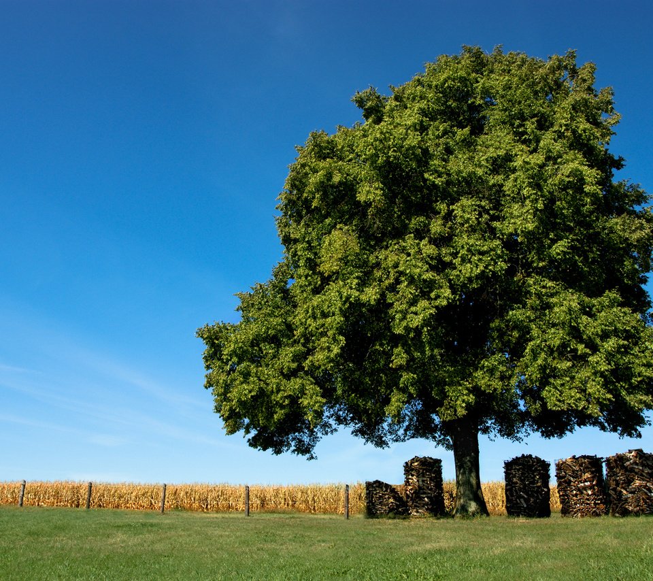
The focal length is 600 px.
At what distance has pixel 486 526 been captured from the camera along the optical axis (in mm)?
23531

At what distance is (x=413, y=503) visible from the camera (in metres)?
33.7

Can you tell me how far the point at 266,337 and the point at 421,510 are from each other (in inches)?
530

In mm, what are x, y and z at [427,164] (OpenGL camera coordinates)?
(4691, 5860, -27828)

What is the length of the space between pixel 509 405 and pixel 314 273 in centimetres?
1126

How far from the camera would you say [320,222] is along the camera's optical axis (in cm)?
3100

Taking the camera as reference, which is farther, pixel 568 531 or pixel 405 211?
pixel 405 211

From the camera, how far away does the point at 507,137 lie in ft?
92.9

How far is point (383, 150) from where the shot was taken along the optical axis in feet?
87.3

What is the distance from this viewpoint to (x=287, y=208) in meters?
33.8

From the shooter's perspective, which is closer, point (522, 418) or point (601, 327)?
point (601, 327)

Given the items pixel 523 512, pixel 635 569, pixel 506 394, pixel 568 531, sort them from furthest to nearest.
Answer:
pixel 523 512 > pixel 506 394 > pixel 568 531 > pixel 635 569

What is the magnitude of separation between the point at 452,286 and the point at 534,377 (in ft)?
17.8

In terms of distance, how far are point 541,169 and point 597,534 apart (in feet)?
49.8

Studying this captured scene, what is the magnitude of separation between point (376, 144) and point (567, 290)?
10726 millimetres

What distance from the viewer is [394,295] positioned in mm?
25750

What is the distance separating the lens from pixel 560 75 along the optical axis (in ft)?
109

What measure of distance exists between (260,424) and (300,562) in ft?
47.3

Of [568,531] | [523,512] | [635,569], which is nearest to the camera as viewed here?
[635,569]

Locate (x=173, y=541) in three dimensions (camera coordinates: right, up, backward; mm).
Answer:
(-5412, -8843, -21141)

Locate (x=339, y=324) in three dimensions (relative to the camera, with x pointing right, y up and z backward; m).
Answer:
(0.53, -1.43, -25.42)

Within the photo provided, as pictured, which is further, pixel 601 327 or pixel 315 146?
pixel 315 146

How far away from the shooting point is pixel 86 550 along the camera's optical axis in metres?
19.1
